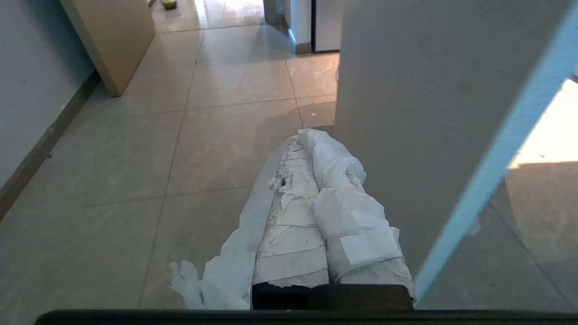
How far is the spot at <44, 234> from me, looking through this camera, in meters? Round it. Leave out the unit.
1.03
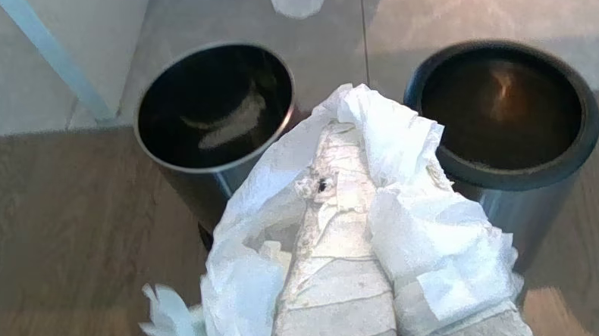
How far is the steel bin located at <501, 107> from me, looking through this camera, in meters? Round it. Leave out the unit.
0.59
